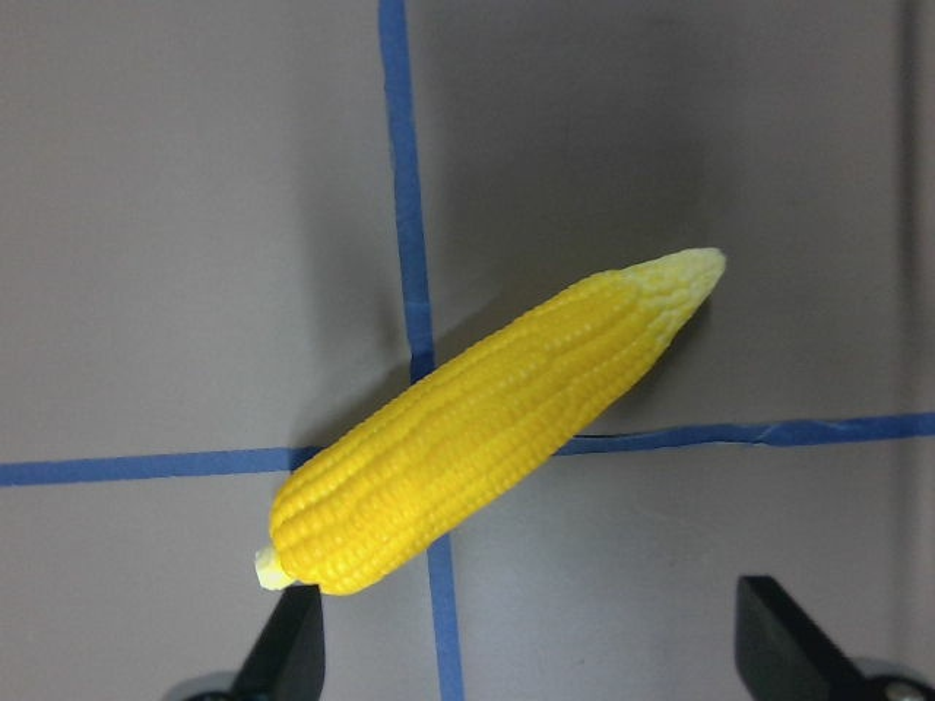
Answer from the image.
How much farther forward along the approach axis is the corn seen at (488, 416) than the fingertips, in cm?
6.5

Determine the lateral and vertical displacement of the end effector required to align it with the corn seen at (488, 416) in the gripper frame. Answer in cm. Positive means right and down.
-0.7, -2.9

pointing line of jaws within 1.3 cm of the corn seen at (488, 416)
No

